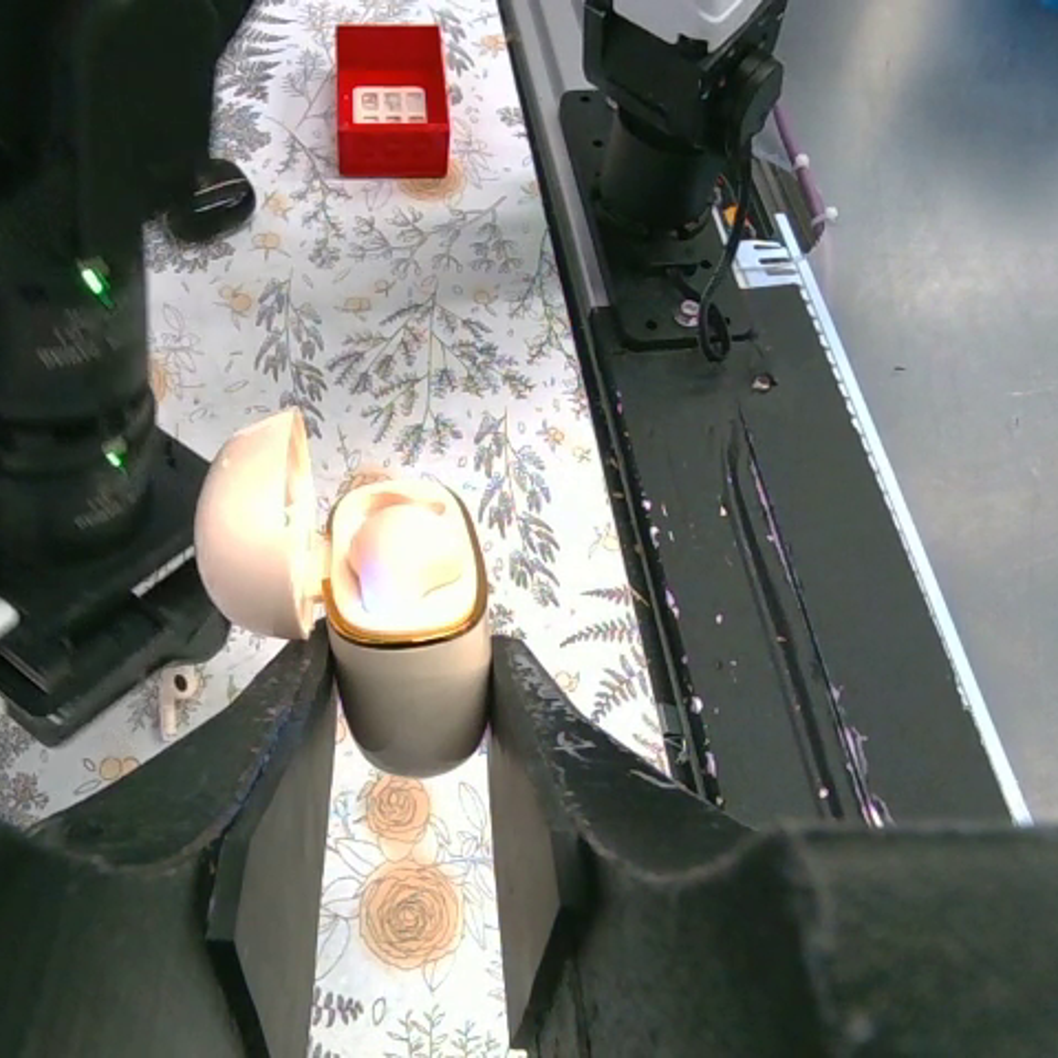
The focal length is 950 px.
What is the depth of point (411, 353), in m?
0.496
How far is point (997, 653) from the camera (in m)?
0.424
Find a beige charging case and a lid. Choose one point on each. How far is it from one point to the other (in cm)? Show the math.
Beige charging case: pixel (382, 567), depth ≈ 12.5 cm
Lid: pixel (258, 523), depth ≈ 11.8 cm
Offset in the image plane ≈ 1.6 cm
Depth offset = 12.5 - 11.8 = 0.7 cm
Straight-line distance = sqrt(offset in the image plane^2 + depth offset^2) = sqrt(1.6^2 + 0.7^2) = 1.7 cm
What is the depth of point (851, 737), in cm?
40.2
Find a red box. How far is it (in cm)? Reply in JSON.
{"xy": [389, 56], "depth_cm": 57.9}
